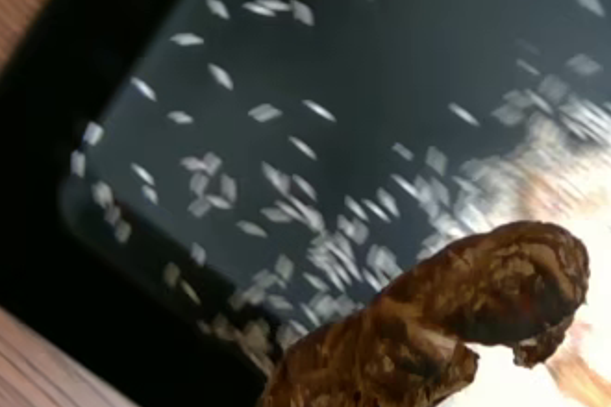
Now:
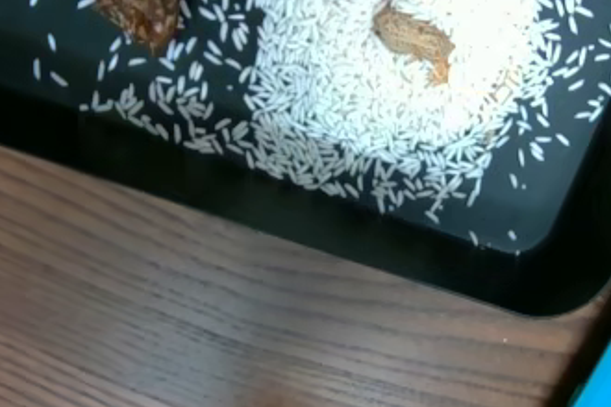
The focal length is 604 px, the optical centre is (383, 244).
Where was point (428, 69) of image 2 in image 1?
out of view
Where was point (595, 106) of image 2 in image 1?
out of view
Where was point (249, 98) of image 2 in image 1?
hidden
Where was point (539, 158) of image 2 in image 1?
out of view
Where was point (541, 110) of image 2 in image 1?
out of view
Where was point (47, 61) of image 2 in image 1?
[185, 274]
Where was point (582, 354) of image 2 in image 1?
out of view
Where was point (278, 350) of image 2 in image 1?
out of view
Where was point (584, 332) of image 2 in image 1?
out of view
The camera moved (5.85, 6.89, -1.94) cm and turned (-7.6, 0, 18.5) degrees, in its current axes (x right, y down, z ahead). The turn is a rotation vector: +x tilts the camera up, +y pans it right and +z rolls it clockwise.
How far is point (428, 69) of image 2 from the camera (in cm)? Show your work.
In image 1: out of view, so can't triangulate
Depth by eye ≈ 21.3 cm
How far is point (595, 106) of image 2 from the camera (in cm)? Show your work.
In image 1: out of view, so can't triangulate
Depth by eye ≈ 22.4 cm
